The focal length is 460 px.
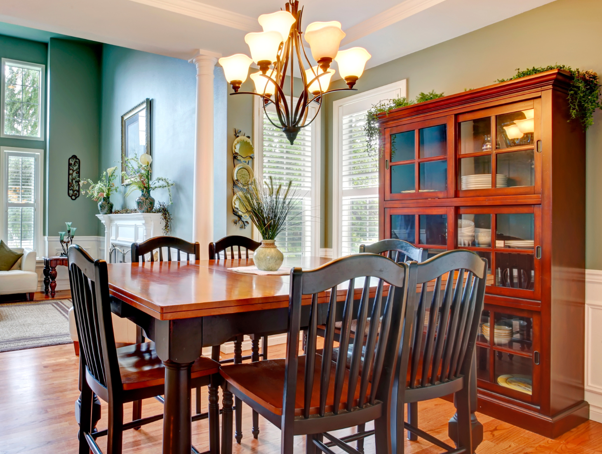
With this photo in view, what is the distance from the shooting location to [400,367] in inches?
60.7

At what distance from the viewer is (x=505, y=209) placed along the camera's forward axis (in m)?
2.74

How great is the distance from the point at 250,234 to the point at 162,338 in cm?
274

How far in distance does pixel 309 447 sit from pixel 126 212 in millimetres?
4454

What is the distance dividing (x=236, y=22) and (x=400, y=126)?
141cm

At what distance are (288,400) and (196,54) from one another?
3130mm

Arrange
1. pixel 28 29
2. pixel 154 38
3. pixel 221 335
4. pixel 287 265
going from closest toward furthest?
pixel 221 335 < pixel 287 265 < pixel 154 38 < pixel 28 29

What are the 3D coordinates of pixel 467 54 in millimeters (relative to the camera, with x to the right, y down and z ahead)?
(1199, -1249, 3424)

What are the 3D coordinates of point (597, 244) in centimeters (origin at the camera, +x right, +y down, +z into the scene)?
(169, 10, 278)

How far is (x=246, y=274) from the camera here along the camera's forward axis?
2.10 metres

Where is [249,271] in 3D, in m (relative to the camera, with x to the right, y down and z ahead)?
(-0.26, 0.22, 2.23)

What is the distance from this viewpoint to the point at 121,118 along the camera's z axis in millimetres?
6469

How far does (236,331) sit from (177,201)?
3633mm

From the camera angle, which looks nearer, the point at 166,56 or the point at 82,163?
the point at 166,56

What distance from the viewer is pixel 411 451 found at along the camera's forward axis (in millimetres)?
2288

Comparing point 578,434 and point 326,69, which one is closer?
point 326,69

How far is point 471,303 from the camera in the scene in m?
1.74

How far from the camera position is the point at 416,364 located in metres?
1.65

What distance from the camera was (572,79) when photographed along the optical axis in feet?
8.61

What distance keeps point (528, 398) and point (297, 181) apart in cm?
259

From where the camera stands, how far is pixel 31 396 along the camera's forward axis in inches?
109

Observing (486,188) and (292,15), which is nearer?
(292,15)

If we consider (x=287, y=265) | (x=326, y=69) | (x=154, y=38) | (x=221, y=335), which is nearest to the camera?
(x=221, y=335)
